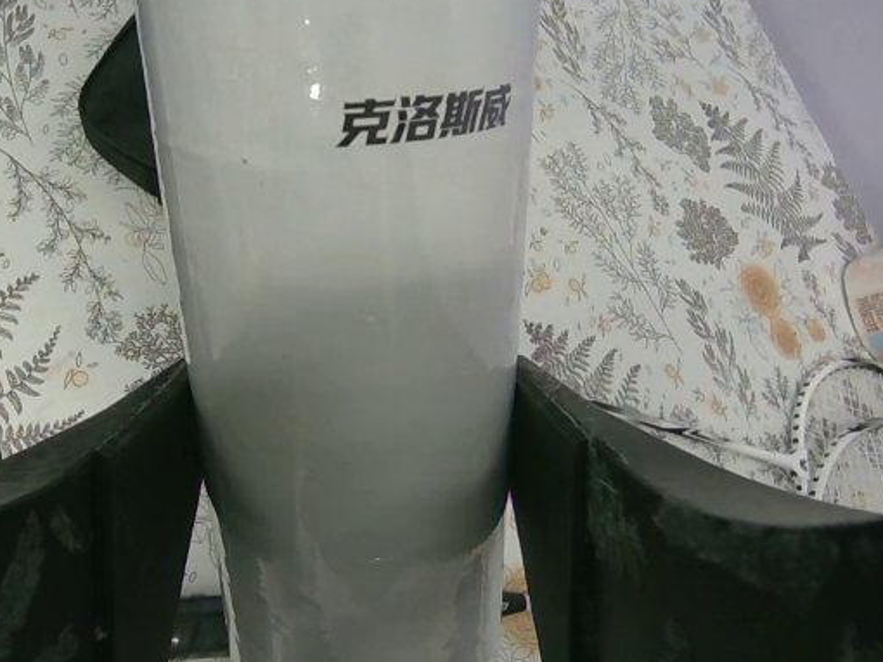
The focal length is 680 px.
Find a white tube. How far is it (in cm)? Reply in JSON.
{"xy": [341, 11], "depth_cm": 7.9}
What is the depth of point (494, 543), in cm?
12.6
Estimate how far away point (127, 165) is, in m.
0.36
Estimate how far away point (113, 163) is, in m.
0.36
